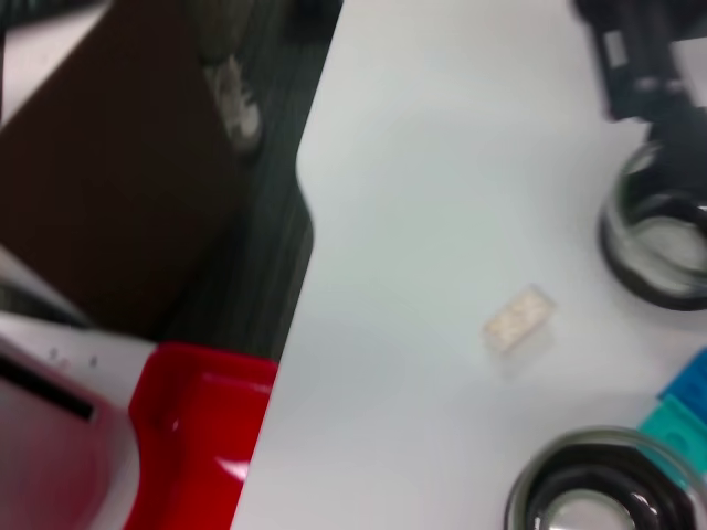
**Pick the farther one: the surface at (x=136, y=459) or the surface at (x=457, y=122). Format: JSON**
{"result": "surface at (x=136, y=459)"}

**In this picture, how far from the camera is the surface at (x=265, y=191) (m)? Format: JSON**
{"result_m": 1.283}

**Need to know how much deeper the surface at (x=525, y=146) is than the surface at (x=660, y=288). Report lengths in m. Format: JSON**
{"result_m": 0.065}

